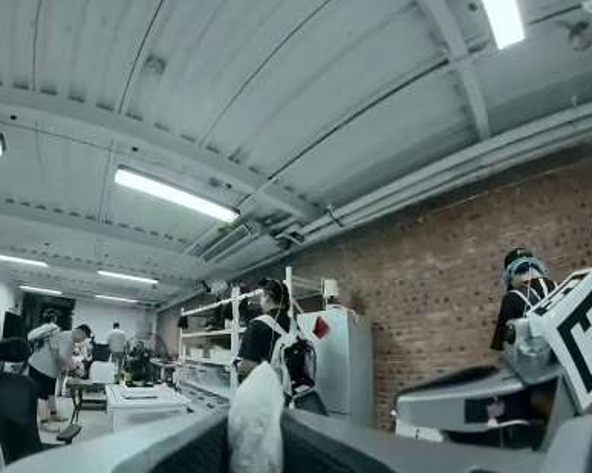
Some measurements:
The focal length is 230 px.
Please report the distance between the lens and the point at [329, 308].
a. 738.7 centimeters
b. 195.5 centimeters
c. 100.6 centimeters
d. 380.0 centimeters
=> b
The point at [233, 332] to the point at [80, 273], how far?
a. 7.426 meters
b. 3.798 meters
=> b
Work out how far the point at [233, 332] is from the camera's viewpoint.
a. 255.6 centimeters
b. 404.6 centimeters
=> a
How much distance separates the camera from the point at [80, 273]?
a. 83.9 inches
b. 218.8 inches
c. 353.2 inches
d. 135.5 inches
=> d
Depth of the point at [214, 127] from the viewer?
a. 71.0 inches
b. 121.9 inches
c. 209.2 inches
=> a
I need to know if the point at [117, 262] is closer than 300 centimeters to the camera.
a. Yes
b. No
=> b
